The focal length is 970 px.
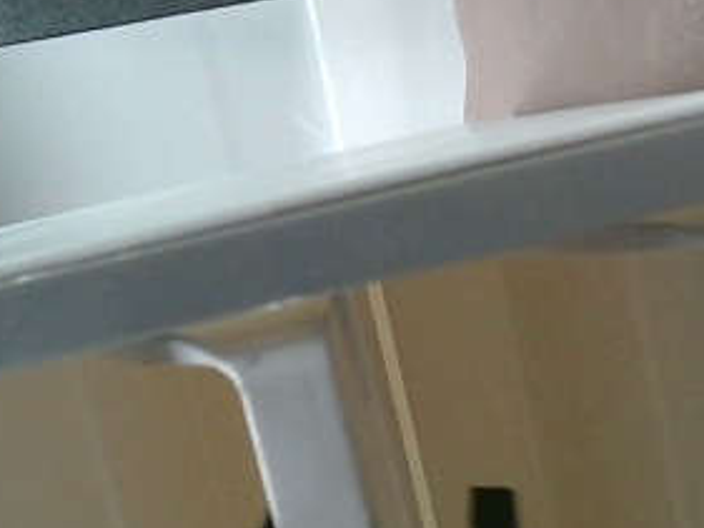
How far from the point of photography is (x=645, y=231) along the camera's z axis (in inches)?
4.82

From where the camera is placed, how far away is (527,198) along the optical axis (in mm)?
113

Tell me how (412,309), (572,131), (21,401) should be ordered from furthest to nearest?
(412,309) → (21,401) → (572,131)

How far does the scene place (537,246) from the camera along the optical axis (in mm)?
119

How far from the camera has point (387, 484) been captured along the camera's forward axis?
129mm

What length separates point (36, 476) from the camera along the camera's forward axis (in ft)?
0.482

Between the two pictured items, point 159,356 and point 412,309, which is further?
point 412,309

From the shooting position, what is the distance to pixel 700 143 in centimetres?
11.3

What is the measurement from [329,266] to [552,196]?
27 mm

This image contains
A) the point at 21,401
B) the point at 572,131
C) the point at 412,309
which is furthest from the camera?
the point at 412,309

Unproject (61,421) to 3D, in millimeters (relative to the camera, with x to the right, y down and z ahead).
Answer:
(-42, 23, 147)

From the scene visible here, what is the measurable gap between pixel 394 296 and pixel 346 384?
56 mm

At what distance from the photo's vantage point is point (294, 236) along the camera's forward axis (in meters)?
0.112

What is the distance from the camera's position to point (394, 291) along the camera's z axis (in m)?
0.176

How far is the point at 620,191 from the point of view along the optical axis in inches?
4.48

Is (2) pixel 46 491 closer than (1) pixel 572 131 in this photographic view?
No

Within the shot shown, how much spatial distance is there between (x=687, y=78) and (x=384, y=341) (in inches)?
4.78

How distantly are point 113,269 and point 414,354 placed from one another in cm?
8.2

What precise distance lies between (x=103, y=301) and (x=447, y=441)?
0.312ft

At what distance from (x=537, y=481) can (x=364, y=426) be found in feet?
0.300

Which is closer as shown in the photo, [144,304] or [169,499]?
[144,304]

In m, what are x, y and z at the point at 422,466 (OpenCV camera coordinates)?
(0.013, 0.036, 0.173)

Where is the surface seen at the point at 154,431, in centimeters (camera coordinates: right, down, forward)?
(-3.0, 2.5, 15.2)
